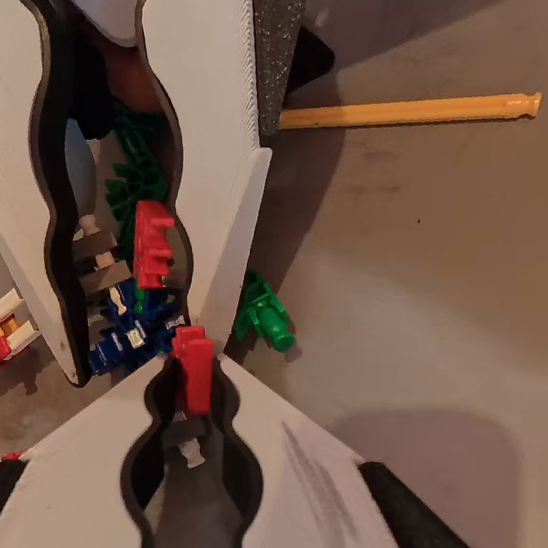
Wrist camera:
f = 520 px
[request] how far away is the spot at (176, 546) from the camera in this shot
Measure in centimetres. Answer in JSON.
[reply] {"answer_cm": 14.5}
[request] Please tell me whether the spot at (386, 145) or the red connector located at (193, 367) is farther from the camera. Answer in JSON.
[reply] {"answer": "spot at (386, 145)"}
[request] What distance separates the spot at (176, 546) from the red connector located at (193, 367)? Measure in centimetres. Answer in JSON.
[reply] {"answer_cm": 6.2}
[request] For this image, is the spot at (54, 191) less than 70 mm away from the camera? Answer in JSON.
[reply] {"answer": false}
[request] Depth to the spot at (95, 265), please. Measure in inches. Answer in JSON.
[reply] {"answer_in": 6.8}
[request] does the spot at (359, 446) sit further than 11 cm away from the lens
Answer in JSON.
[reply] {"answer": true}
